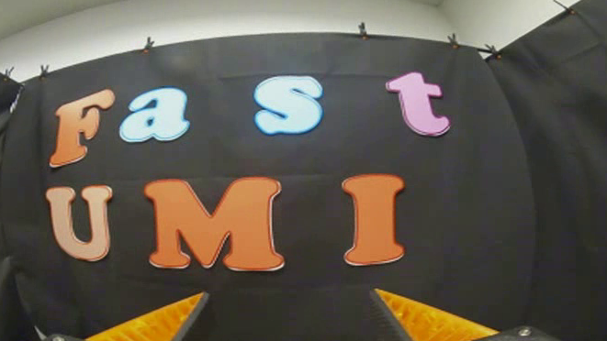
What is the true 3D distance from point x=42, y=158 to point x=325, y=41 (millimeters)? ~1016 millimetres.
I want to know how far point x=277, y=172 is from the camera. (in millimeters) ~741 millimetres.
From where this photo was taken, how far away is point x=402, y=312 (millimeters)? ~115 millimetres.
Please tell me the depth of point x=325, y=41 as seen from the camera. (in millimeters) ~871 millimetres.
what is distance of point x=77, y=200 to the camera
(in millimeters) ~692 millimetres.
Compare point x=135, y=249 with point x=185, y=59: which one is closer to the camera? Point x=135, y=249.
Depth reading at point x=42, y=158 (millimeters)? ~710 millimetres.
